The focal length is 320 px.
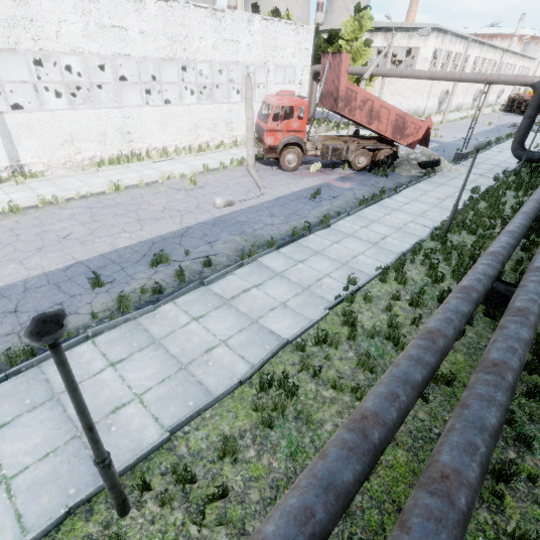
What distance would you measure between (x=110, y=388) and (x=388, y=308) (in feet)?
21.4

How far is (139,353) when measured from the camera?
6.59m

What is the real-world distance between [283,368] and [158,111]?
19.1 m

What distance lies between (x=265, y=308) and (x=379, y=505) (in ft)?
15.0

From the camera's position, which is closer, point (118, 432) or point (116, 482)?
point (116, 482)

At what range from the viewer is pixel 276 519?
3.25 m

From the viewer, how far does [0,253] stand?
9.53m

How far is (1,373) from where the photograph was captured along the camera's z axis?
19.5 ft

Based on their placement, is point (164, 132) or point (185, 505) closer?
point (185, 505)

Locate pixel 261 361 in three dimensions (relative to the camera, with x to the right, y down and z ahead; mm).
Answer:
(-180, 1837, 6440)

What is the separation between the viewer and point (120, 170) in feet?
56.6

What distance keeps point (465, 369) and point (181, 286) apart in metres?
6.94

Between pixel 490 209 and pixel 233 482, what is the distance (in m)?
15.3

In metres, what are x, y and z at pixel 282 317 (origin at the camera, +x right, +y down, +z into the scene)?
(0.29, 1.16, 7.78)

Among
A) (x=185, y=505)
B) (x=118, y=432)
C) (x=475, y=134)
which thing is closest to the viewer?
(x=185, y=505)

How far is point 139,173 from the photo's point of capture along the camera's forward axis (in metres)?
17.0

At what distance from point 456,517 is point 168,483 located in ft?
12.0

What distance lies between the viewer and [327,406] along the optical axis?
5.82 metres

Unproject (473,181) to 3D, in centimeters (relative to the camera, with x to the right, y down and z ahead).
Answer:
(1186, -514, 1924)

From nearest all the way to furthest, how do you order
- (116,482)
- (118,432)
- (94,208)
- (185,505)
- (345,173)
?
(116,482)
(185,505)
(118,432)
(94,208)
(345,173)

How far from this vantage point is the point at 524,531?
162 inches

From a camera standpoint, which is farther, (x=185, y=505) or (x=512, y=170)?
(x=512, y=170)

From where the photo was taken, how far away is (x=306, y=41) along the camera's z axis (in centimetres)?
2651
